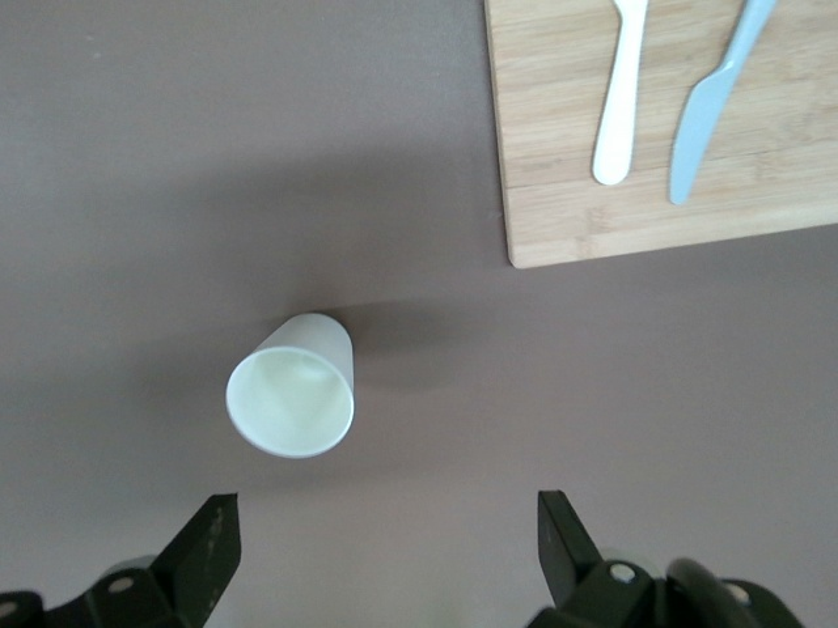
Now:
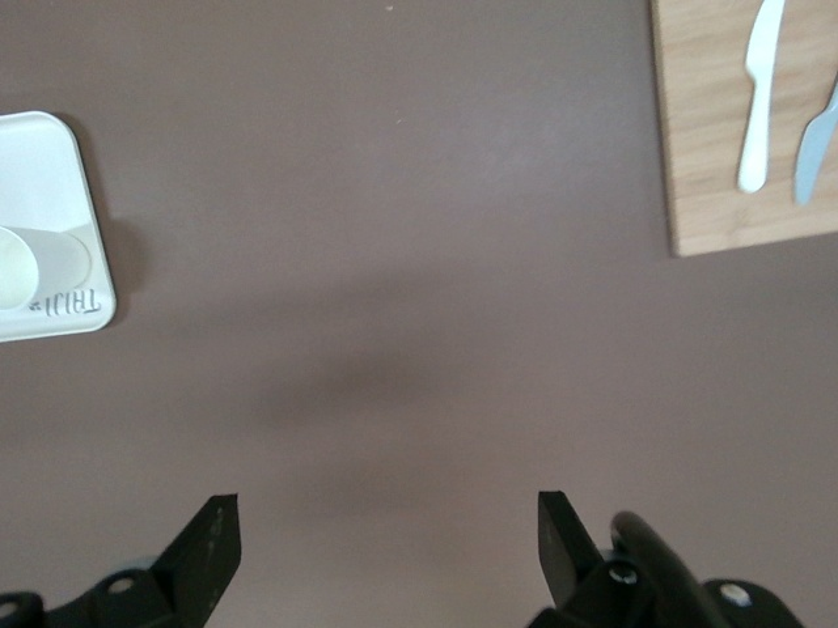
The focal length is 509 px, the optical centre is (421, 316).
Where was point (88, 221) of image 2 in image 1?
out of view
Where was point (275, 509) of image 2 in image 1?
[26, 562]
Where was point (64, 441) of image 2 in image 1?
out of view
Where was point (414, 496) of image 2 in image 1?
hidden
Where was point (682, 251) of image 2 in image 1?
[519, 262]
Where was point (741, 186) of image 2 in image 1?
[597, 175]
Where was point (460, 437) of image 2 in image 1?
[246, 482]
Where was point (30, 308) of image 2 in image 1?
out of view
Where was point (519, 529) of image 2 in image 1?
[331, 577]
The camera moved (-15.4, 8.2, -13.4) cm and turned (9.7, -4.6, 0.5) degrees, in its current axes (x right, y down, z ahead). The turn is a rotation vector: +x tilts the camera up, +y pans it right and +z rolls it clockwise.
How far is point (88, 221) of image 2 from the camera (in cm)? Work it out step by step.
Match in image 1: out of view, so can't triangulate
Depth by eye ≈ 51.0 cm
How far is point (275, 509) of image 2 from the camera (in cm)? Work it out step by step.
Match in image 1: (26, 562)
Lens distortion: small
Without the rotation = (26, 562) rotated by (-9.7, 4.6, -0.5) degrees = (55, 663)
Parallax in x = 55 - 275 = -220 px
Pixels from centre = 55 - 421 = -366 px
Depth = (focal length × move right - pixels from centre × move ahead) / parallax = (509 × (-15.4) - (-366) × (-13.4)) / (-220) = (-7838.6 - 4904.4) / (-220) = -12743 / (-220) = 57.9 cm
